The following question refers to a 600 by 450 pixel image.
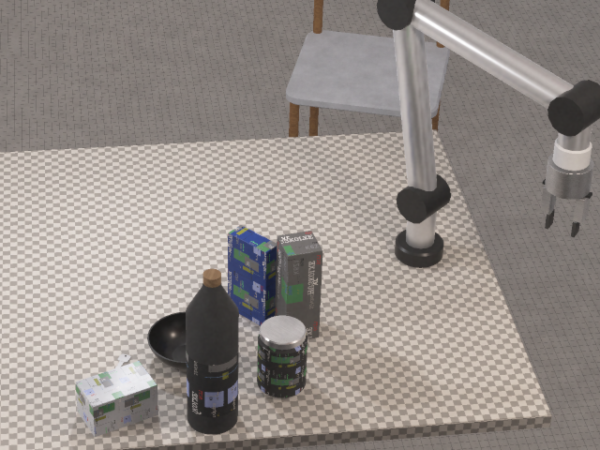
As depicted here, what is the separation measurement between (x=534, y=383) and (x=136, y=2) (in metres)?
3.474

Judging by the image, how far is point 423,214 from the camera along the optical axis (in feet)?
9.985

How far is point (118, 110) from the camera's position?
532.7cm

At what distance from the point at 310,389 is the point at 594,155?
2601 millimetres

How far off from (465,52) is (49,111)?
2.743 metres

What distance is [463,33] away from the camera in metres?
2.811

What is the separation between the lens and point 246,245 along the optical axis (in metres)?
2.882

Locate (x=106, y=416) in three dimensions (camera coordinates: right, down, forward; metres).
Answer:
(-0.328, 0.325, 2.688)

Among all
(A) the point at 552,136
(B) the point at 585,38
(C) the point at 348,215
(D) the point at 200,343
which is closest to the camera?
(D) the point at 200,343

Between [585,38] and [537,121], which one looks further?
[585,38]

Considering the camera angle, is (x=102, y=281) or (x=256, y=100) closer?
(x=102, y=281)

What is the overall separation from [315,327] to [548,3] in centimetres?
343.5

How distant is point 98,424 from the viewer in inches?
105.85

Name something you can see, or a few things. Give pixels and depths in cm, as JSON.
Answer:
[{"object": "bottle", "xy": [212, 357], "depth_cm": 261.6}]

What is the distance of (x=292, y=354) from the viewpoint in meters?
2.736

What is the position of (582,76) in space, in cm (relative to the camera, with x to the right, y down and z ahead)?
(100.0, -52.6, 560.8)

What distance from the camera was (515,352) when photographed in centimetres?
291.8

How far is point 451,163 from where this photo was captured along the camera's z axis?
511.8 cm
